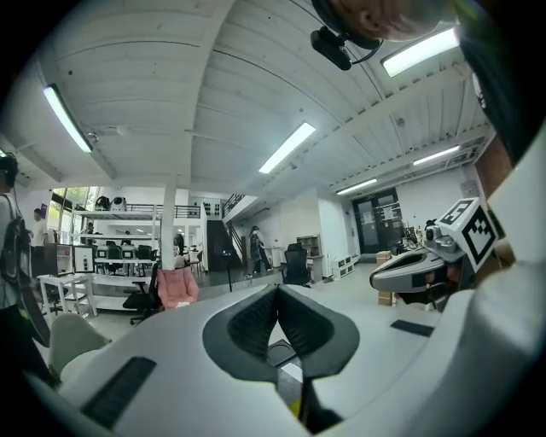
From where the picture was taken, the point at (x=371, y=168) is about 9.7 feet away.
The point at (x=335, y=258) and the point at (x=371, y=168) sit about 9.3 feet from each other.
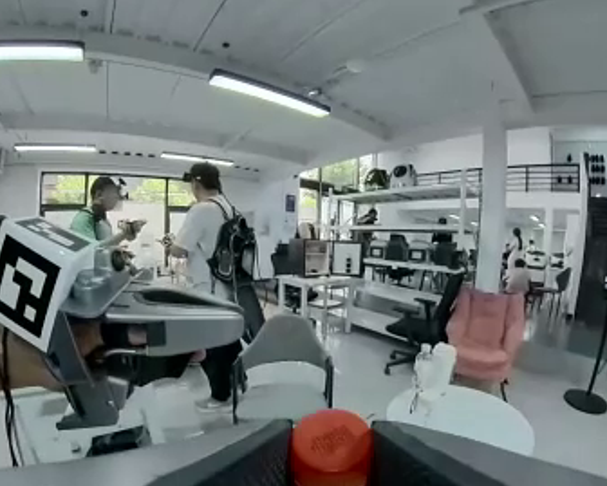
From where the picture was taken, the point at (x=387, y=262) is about 10.3 feet away.
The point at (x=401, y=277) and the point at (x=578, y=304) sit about 9.7 feet from each other.
